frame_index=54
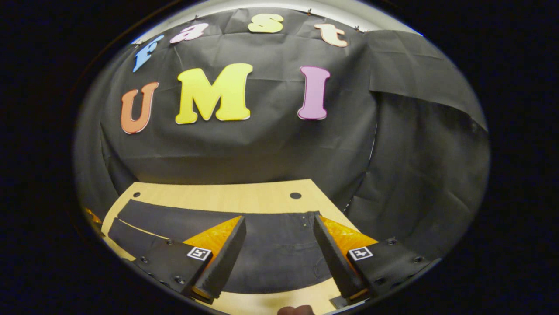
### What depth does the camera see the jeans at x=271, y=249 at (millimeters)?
312mm

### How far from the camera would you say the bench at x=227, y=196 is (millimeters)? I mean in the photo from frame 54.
569mm

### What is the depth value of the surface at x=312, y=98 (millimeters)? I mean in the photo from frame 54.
610mm

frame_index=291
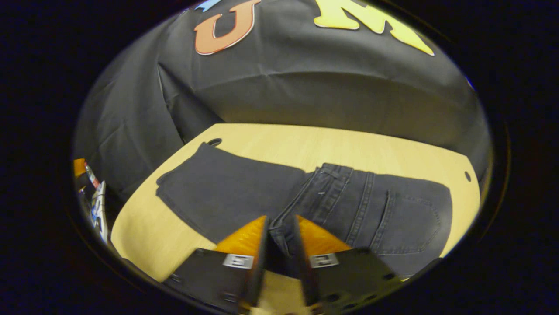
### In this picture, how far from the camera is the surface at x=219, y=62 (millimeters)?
334mm

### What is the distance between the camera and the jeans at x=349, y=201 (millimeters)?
144mm

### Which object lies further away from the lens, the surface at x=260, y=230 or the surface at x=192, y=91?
the surface at x=192, y=91

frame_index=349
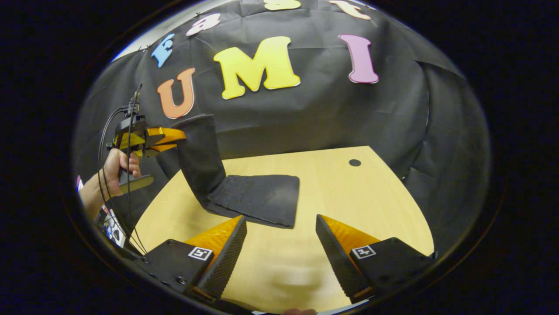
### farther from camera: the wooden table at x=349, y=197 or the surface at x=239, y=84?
the surface at x=239, y=84

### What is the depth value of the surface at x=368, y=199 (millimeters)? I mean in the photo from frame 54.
838mm

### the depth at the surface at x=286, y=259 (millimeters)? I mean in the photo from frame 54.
277mm

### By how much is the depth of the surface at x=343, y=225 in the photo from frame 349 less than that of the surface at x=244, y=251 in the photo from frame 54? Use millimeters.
187mm

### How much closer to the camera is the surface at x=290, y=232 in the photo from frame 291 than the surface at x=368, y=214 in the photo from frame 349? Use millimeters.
171mm

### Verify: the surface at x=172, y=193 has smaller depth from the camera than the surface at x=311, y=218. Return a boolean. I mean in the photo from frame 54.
false

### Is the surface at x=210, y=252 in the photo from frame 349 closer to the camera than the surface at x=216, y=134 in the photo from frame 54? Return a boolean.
true

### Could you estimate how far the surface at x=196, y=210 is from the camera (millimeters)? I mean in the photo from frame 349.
413mm

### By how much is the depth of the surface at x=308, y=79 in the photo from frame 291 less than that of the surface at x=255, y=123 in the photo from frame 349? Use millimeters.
310mm

